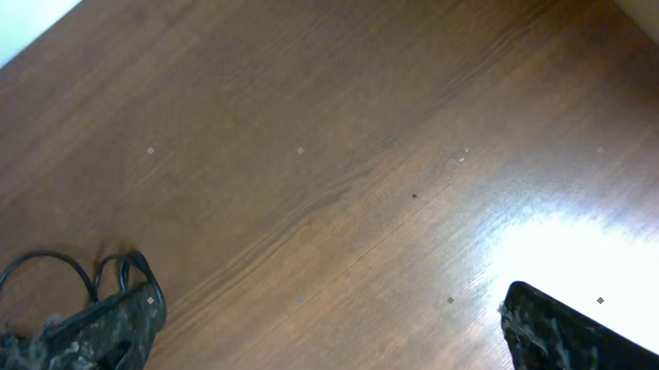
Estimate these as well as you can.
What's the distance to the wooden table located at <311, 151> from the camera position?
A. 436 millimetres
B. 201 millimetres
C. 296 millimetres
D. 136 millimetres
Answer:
A
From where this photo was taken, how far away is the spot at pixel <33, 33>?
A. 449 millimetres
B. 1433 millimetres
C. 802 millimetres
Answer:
A
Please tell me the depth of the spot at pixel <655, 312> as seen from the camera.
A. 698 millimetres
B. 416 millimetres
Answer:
B
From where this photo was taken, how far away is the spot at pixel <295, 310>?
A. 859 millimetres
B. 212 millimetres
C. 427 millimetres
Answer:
C
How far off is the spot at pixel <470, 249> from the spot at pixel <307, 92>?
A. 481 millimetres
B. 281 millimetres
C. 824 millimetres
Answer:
B
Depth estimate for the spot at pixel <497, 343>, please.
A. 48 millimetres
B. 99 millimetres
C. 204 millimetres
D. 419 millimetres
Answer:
D
